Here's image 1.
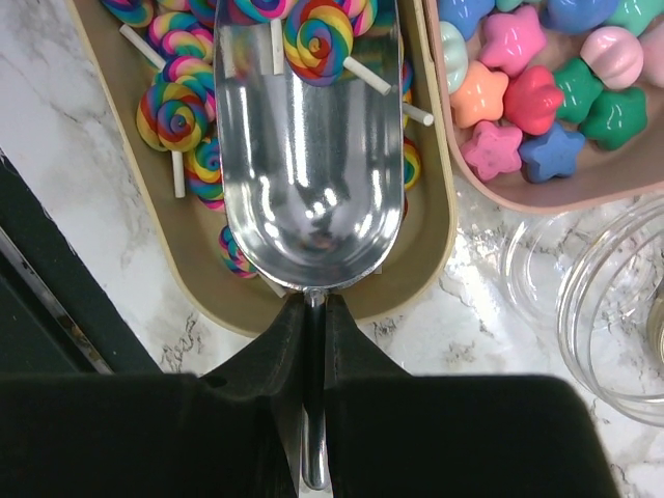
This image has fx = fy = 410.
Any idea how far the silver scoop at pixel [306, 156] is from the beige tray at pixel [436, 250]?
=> 5.8 centimeters
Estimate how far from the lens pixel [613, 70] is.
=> 14.2 centimeters
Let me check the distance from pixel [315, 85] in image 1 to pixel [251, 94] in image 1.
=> 2.0 centimeters
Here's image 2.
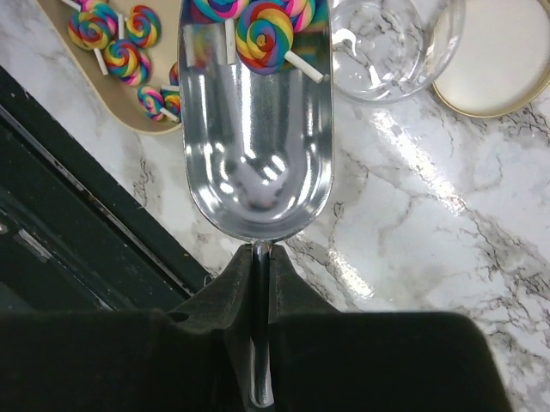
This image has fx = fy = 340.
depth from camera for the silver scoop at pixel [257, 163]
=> 12.5 centimeters
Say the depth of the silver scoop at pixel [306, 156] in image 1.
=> 12.3 centimeters
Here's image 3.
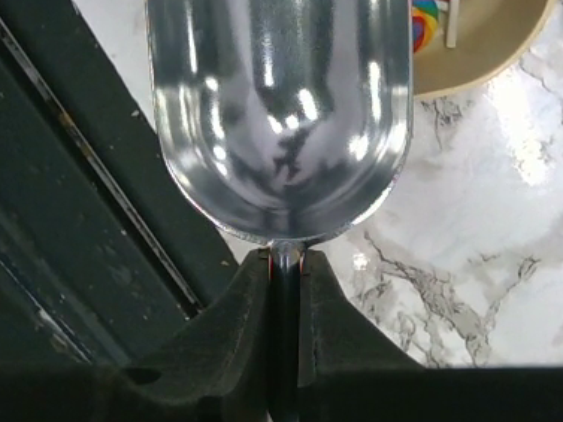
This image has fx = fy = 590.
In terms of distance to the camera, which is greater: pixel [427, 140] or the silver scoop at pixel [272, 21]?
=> pixel [427, 140]
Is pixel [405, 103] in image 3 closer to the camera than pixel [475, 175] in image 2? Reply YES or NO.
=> YES
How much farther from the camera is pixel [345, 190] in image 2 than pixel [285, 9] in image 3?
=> 14.9 centimeters
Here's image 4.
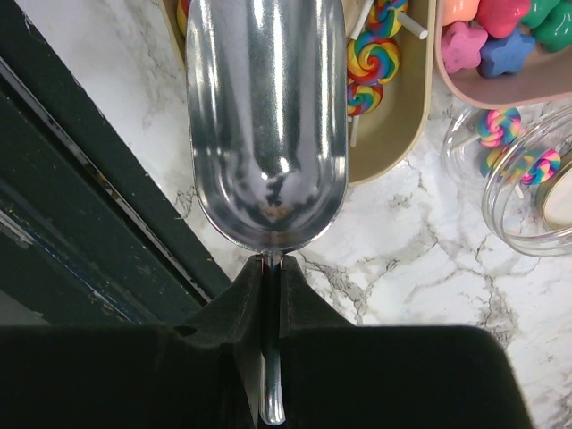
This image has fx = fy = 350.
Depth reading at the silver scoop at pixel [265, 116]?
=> 11.7 centimeters
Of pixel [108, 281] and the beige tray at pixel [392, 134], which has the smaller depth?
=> the beige tray at pixel [392, 134]
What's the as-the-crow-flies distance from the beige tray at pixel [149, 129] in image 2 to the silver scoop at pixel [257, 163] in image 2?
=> 14.4 centimeters
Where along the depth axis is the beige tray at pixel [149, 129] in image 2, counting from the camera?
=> 23.7 centimeters
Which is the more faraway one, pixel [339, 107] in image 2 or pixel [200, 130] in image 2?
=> pixel [339, 107] in image 2
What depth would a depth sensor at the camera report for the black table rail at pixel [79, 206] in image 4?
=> 23.0 centimeters
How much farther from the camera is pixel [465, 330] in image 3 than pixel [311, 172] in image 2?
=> 16.9 centimeters
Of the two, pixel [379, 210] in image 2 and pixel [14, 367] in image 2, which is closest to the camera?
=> pixel [14, 367] in image 2
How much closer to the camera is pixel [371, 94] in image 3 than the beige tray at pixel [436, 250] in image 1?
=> 2.2 centimeters
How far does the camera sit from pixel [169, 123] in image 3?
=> 13.2 centimeters
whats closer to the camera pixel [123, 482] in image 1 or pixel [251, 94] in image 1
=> pixel [123, 482] in image 1
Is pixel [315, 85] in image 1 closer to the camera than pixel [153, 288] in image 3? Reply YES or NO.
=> YES
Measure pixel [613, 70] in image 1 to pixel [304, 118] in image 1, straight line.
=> 11.2 centimeters
